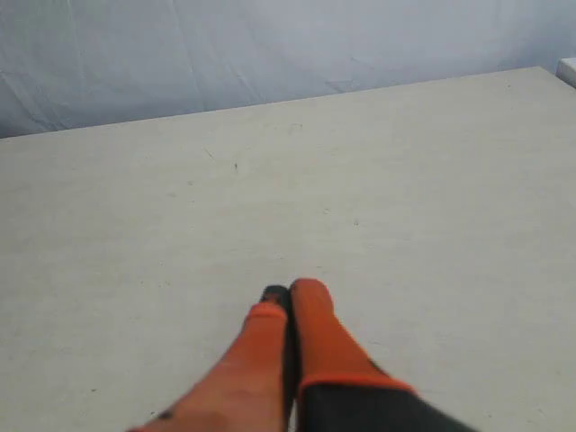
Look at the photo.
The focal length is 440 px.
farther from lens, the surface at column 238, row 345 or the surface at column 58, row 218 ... The surface at column 58, row 218
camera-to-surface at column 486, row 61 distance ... 0.670m
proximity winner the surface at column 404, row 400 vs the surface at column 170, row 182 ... The surface at column 404, row 400
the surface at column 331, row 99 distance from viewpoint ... 0.653m
